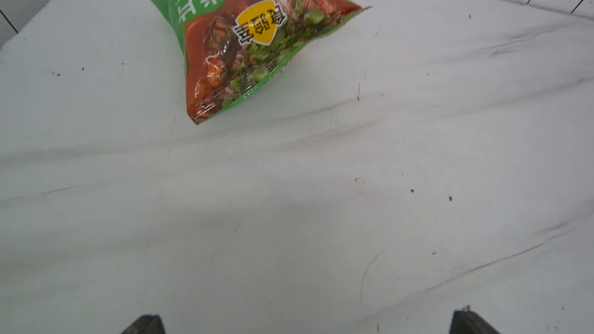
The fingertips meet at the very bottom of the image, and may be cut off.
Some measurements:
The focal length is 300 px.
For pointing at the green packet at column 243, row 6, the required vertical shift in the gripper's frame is up.
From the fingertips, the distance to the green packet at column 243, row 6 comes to 6 in.
